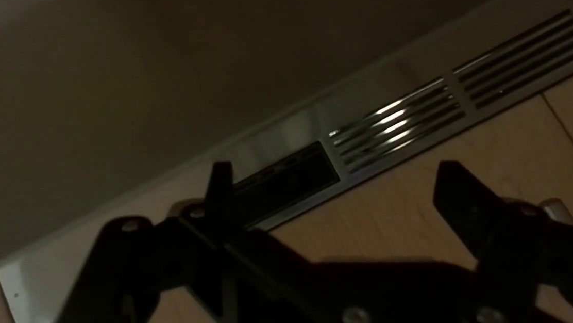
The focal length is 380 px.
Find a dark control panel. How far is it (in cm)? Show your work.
Position in the image: (291, 179)
Edges: (273, 163), (294, 204)
Size in pixels = √((294 - 273)² + (204 - 163)²) = 46 px
Actual size ≈ 3.1 cm
Distance = focal length × actual size / size in pixels = 380 × 3.1 / 46 = 25.6 cm
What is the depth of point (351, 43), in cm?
24.0
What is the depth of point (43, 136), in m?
0.203
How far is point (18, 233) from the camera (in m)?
0.257
